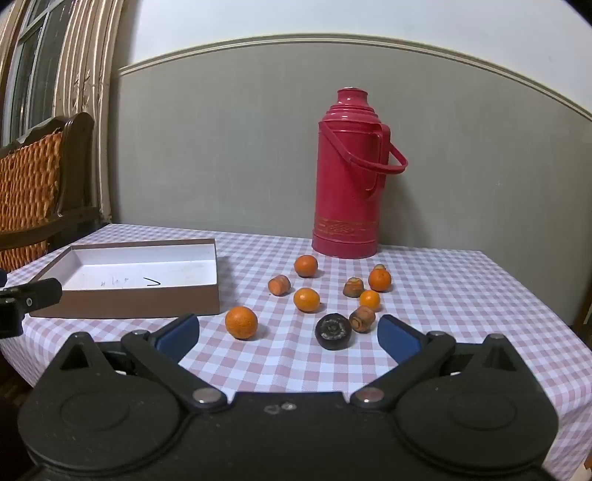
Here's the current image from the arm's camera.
Q: How far off is the shallow box located at (140,292) from whoever took this picture?
A: Maybe 32 centimeters.
Q: Looking at this photo, what's the depth of pixel (316,338)?
A: 32 centimeters from the camera.
Q: In terms of distance from the camera, does pixel (500,100) exceed pixel (170,69)? Write 1 for yes and 0 for no.
A: 0
Q: Pixel (442,50) and pixel (161,371): which one is nearer to the camera?
A: I'd say pixel (161,371).
Q: Report the point-to-point distance between the shallow box located at (140,292) and pixel (327,240).
A: Just about 39 centimeters.
Q: Could you check if pixel (327,240) is closer to the camera than 100 centimeters? Write 1 for yes and 0 for no.
A: 1
